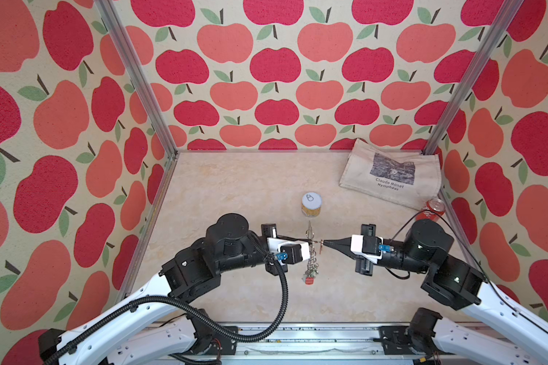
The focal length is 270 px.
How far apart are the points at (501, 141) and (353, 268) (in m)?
0.665
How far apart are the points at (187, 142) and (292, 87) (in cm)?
57.0
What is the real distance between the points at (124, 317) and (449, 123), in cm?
124.7
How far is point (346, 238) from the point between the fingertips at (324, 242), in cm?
4.9
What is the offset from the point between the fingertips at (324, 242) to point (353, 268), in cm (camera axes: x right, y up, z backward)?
6.1, -5.5, 0.4
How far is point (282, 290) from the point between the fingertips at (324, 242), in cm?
17.2
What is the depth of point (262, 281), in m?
0.868
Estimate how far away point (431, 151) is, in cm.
124.3
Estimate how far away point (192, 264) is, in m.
0.475
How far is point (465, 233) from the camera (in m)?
1.014
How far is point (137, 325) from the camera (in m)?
0.439
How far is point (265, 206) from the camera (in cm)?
105.4
